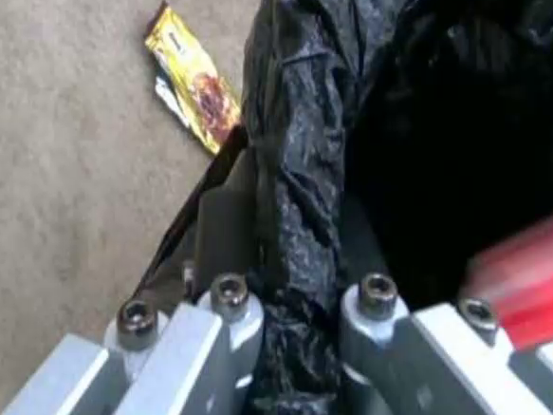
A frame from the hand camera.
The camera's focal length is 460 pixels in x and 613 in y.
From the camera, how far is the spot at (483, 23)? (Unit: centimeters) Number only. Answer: 18.4
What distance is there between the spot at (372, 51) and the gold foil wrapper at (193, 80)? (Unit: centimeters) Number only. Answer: 38.3
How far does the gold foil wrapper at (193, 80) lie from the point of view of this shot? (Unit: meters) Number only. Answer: 0.481
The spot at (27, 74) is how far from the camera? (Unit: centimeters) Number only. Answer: 37.6
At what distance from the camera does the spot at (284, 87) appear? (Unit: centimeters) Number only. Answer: 10.6
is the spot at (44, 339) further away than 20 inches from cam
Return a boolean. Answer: false
